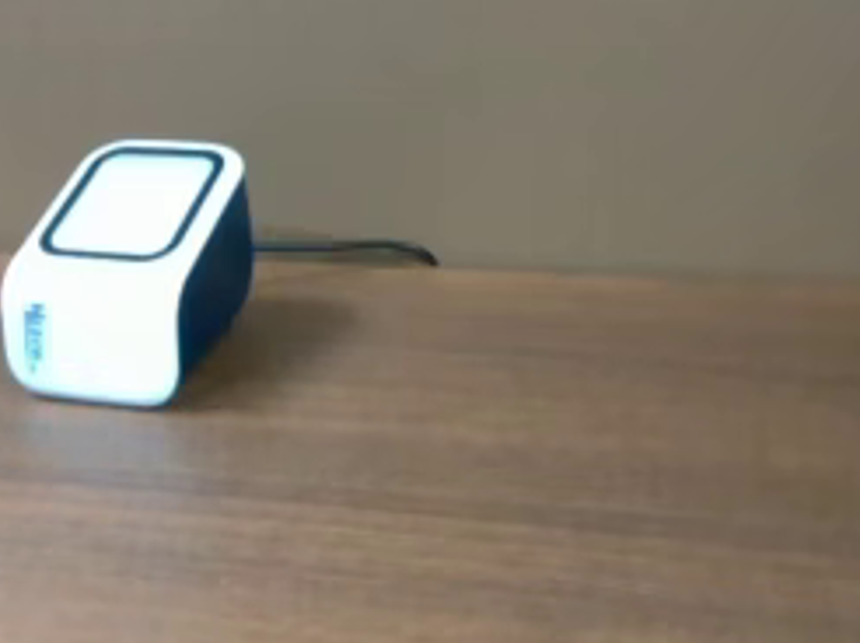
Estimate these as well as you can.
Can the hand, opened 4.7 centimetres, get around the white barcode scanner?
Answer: no
